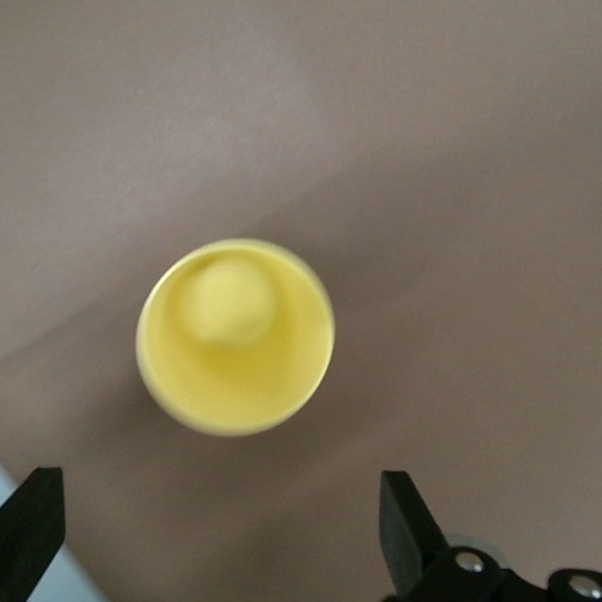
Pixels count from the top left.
<question>Tell me how much farther the gripper must advance to line up with the cup at pixel (234, 337). Use inches. Leave out the unit.</question>
<answer>5</answer>
